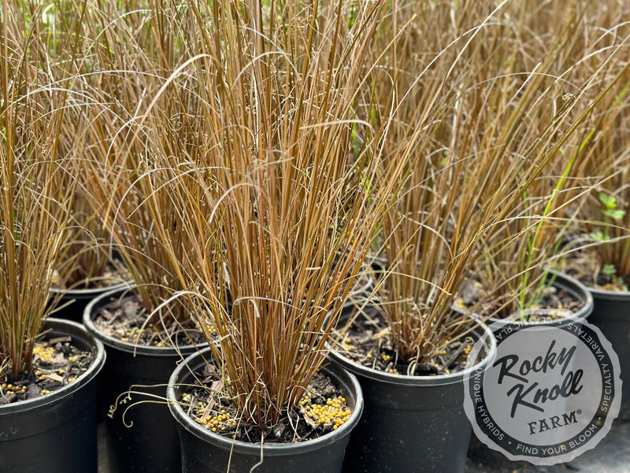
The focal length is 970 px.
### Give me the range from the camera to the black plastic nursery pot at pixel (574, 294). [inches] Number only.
45

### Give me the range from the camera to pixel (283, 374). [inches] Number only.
33

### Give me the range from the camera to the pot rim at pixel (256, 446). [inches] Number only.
31

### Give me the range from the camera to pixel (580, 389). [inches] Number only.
44

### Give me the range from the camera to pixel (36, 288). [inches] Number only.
35

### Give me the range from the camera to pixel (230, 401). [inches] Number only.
34

